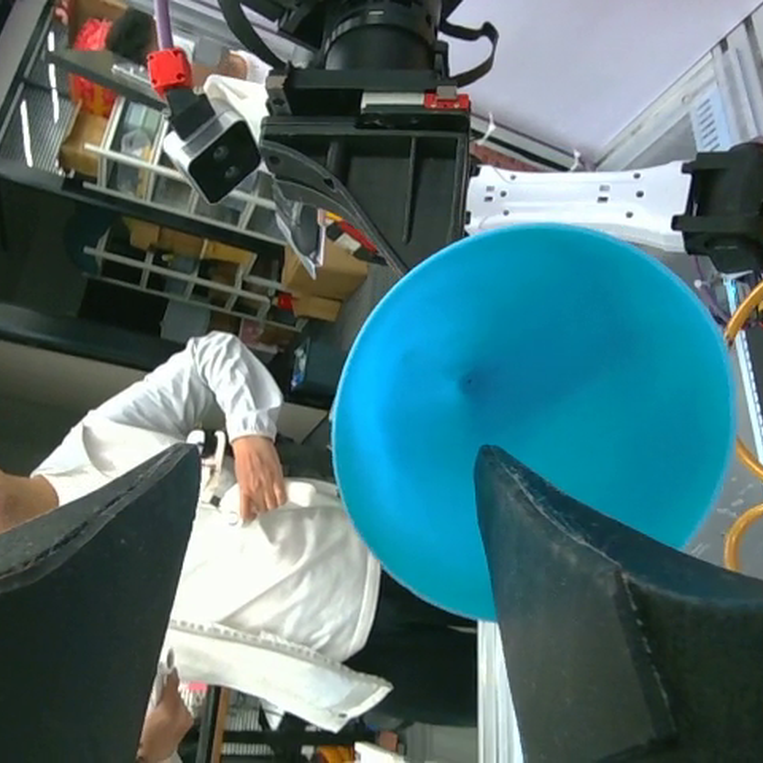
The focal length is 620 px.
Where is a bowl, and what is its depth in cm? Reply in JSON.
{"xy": [544, 406], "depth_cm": 14.4}
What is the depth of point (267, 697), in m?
1.024
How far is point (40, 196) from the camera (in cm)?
430.1
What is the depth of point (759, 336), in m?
0.574
